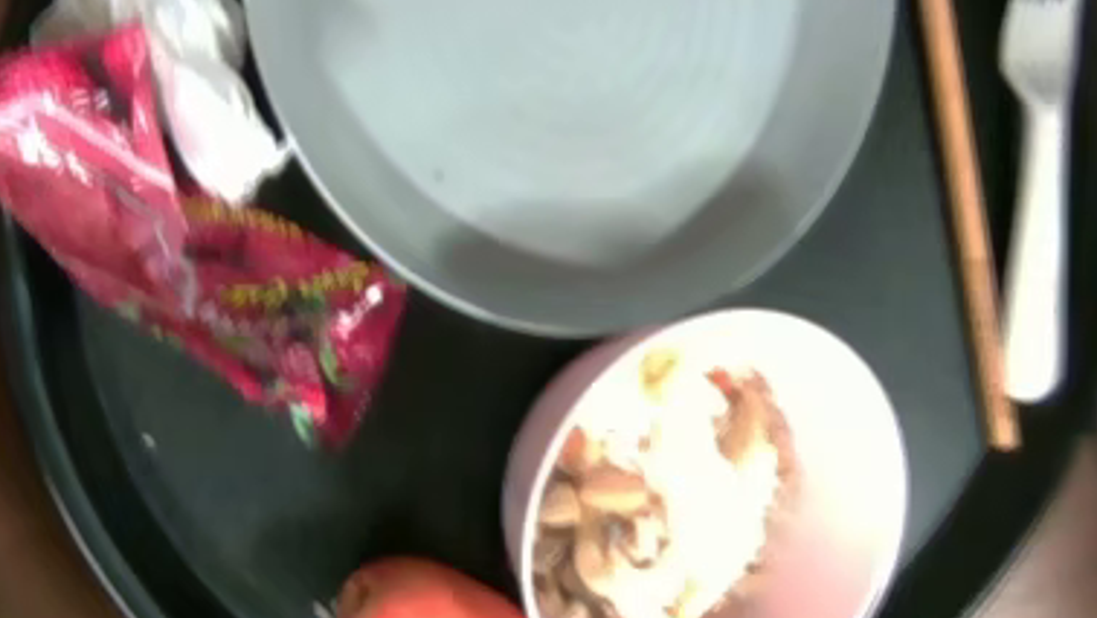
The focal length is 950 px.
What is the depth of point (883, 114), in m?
0.306
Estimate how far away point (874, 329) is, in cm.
32.0
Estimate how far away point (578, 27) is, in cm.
26.4
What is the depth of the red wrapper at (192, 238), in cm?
21.2
